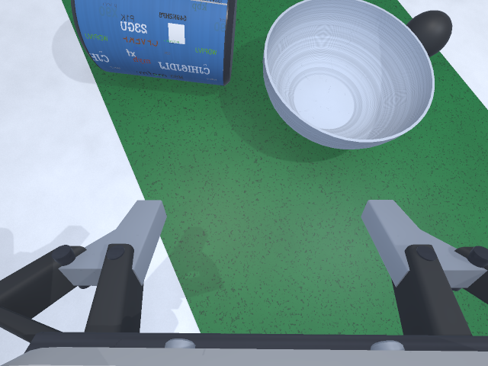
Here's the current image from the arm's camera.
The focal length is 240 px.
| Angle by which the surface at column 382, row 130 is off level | 53 deg |
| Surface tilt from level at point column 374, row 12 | 87 deg |
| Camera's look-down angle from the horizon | 73 deg |
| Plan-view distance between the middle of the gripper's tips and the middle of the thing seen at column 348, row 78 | 14.8 centimetres |
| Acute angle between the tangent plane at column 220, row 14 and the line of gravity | 63 deg |
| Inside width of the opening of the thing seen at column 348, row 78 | 13.1 centimetres |
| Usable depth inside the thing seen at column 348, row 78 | 5.0 centimetres |
